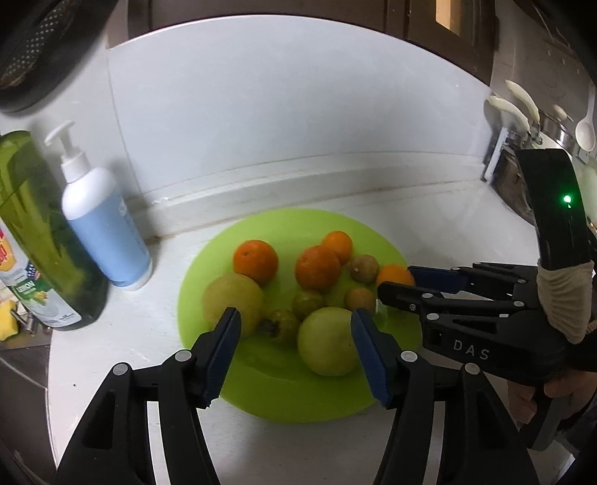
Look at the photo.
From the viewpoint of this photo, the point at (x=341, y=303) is 20.0 cm away.
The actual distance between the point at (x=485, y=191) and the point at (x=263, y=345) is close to 58.3 cm.
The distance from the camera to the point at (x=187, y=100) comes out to 17.7 cm.
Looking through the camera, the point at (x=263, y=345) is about 17.2 cm away.
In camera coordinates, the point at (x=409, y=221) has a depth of 29.4 cm.
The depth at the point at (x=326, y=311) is 14.9 cm.
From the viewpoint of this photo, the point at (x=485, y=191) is 39.9 cm away.
